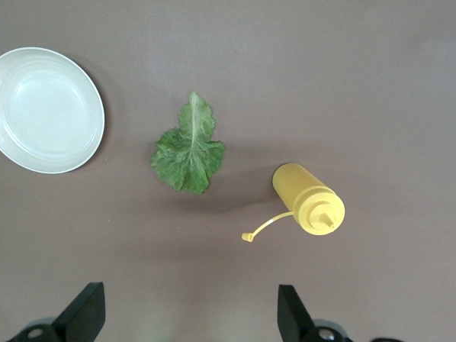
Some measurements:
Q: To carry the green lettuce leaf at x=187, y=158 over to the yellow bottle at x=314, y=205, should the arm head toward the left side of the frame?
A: no
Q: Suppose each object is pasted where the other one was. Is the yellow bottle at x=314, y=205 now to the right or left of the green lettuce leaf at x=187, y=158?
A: left
